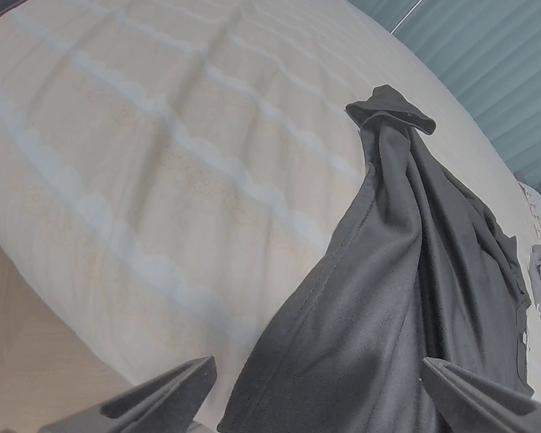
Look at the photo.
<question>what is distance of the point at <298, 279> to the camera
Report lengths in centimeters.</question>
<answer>12.5</answer>
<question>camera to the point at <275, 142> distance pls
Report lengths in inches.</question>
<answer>6.5</answer>
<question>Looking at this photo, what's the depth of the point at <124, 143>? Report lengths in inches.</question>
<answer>5.0</answer>
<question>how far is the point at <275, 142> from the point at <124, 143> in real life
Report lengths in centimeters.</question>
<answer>10.0</answer>
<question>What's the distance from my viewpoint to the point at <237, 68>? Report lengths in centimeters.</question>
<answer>19.2</answer>
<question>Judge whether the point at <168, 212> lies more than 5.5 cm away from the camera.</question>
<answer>Yes.</answer>
